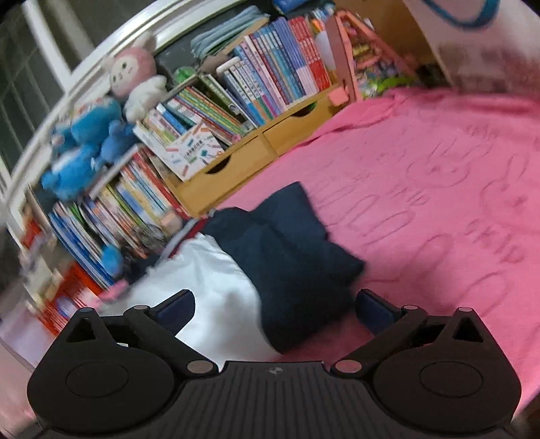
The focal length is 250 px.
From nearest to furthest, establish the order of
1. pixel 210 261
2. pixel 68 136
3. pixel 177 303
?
1. pixel 177 303
2. pixel 210 261
3. pixel 68 136

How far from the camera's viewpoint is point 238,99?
54.1 cm

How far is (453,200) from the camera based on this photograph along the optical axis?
16.5 cm

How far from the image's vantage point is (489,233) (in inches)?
4.83

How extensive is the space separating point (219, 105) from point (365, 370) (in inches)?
25.01

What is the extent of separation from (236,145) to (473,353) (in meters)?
0.564

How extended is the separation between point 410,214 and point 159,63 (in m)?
0.768

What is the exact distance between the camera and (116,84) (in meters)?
0.501

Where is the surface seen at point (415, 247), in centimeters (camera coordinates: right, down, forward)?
(9.9, 1.0, 15.9)

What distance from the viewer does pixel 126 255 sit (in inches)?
22.92

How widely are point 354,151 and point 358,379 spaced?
0.356m

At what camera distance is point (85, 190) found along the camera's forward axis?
20.65 inches

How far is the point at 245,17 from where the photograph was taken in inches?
18.83

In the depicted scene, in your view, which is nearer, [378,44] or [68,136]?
[378,44]

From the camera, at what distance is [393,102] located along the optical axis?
0.381 meters

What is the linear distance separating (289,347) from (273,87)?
56.4cm

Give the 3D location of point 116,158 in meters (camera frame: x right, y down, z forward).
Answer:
(-0.401, -0.189, 0.529)

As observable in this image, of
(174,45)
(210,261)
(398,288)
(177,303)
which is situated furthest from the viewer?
(174,45)

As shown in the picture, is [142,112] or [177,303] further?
[142,112]

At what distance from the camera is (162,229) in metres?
0.607

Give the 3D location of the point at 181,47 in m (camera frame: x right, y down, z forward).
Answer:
(-0.281, -0.553, 0.567)

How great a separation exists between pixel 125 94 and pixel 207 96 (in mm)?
241

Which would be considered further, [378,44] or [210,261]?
[378,44]
